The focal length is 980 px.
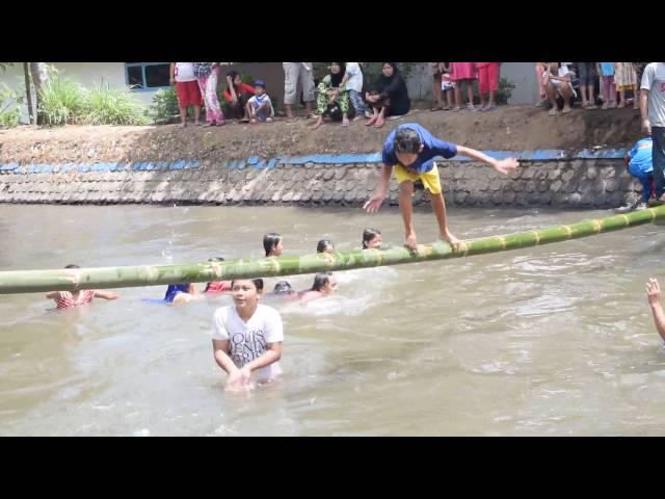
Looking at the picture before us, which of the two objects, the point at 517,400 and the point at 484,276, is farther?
the point at 484,276

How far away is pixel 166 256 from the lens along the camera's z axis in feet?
46.9

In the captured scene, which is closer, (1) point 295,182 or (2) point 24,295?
(2) point 24,295

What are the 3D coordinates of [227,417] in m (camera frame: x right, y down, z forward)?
(-0.76, 1.21, 7.06)

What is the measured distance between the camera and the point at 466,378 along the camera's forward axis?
25.5 feet

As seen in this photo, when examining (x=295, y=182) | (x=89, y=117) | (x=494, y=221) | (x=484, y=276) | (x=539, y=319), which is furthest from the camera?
(x=89, y=117)

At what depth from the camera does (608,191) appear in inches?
555

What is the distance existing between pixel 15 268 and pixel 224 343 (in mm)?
7970

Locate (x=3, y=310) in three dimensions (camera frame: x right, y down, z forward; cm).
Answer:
(-387, 72, 1151)

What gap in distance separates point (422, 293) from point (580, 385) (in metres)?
3.56

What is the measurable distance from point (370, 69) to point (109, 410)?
39.1 ft

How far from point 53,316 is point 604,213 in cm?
757

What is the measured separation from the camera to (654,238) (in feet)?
40.3

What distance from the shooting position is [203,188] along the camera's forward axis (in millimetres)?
18625

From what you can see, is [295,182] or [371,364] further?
[295,182]

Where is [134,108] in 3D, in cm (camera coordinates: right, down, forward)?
(-447, -318, 2208)

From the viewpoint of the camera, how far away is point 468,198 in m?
15.6

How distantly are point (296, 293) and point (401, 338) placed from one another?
1.83m

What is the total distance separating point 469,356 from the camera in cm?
838

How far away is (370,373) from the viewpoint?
807cm

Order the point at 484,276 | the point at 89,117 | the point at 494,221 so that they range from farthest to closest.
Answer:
the point at 89,117 > the point at 494,221 > the point at 484,276

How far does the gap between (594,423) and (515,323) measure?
275 centimetres

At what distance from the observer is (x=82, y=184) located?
799 inches
